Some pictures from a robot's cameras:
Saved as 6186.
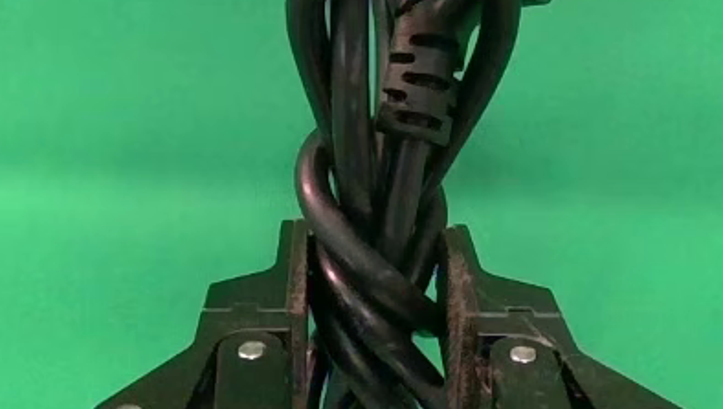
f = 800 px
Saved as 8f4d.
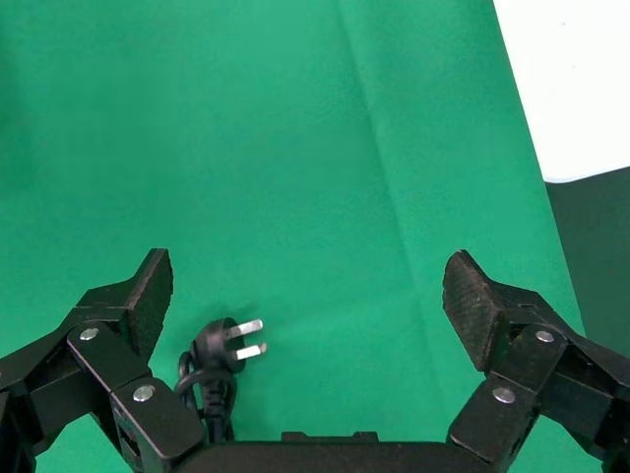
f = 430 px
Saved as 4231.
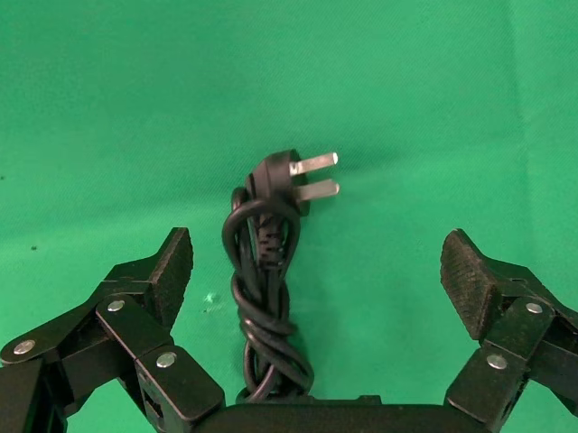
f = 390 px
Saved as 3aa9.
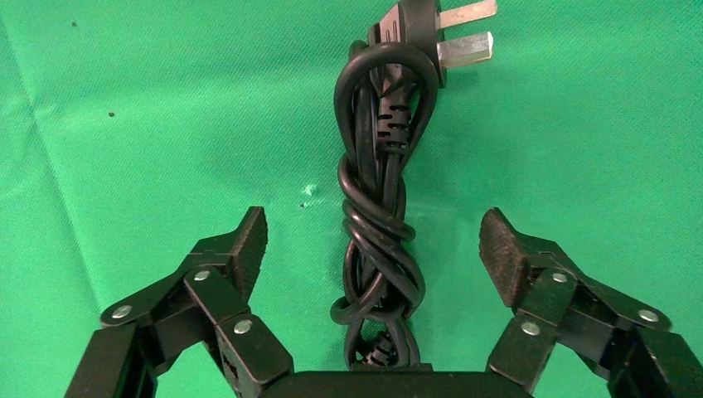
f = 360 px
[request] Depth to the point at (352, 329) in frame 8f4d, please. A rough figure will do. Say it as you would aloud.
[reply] Thirty centimetres
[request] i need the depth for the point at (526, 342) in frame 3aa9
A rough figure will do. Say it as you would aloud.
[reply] Eight centimetres
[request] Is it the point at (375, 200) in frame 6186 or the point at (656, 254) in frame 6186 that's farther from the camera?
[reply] The point at (656, 254) in frame 6186
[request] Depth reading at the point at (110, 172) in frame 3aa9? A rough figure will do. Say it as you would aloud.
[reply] Nineteen centimetres
